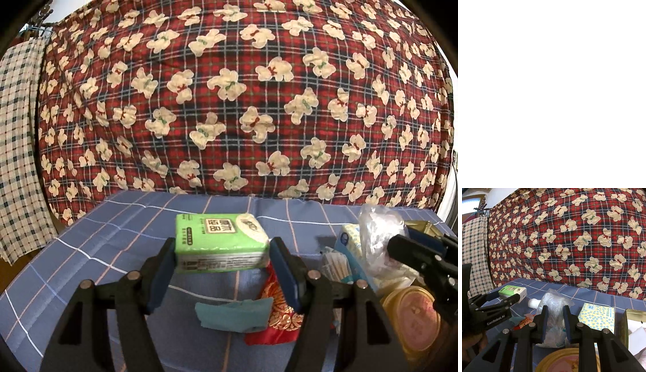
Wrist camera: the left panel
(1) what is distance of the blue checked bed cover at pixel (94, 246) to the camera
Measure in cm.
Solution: The depth is 23.2 centimeters.
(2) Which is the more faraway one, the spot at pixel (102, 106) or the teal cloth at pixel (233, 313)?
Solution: Looks like the spot at pixel (102, 106).
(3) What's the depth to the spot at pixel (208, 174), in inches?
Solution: Estimated at 15.8 inches.
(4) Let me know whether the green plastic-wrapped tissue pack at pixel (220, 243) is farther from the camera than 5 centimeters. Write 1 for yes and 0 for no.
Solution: 1
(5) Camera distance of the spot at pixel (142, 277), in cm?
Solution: The depth is 7.4 centimeters.
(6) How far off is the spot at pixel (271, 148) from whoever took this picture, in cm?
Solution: About 35.2 centimeters from the camera.
